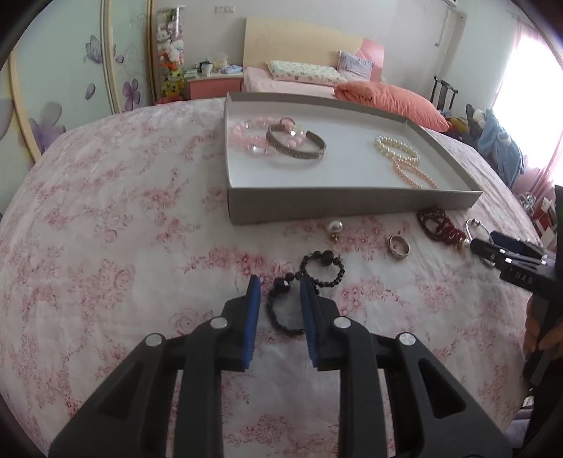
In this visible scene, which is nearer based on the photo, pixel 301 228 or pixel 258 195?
pixel 258 195

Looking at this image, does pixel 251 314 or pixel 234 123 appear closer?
pixel 251 314

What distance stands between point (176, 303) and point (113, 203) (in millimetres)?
117

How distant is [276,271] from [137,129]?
0.280 metres

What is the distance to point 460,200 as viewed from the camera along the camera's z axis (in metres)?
0.193

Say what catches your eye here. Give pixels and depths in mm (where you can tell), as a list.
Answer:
- pink bead bracelet [246, 135]
- black bead bracelet [282, 286]
- metal cuff [297, 146]
- ring [398, 247]
- grey tray [352, 204]: 160 mm
- dark red bead strand [439, 223]

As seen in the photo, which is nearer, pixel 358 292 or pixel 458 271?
pixel 358 292

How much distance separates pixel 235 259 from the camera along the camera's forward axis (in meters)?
0.137

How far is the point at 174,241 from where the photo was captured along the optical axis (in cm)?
13.8

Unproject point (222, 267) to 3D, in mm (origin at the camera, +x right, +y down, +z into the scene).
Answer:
(-37, 24, 132)

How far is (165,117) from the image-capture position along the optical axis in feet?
0.850

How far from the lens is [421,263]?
0.154 meters

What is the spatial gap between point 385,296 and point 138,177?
23.7 cm

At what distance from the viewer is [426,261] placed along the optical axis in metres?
0.156

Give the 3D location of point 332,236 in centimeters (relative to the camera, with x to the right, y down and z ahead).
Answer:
(3.9, 0.5, 15.9)

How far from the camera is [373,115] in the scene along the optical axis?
0.307 meters

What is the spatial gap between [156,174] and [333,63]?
2264 millimetres

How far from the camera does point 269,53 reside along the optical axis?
1485 millimetres
